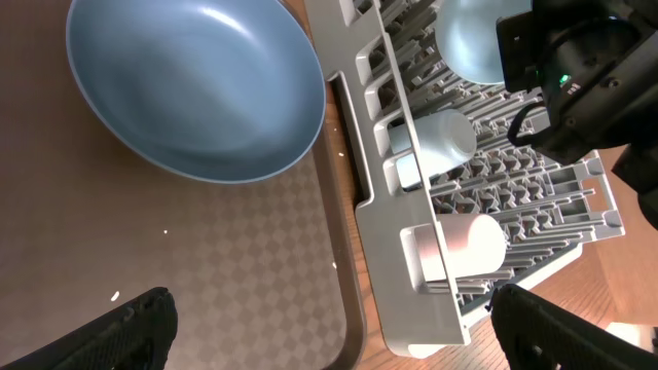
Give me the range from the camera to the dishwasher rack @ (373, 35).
It's roughly 13.1 in from the lens.
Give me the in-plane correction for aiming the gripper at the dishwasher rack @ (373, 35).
Approximately 1.7 in to the right and 2.4 in up.
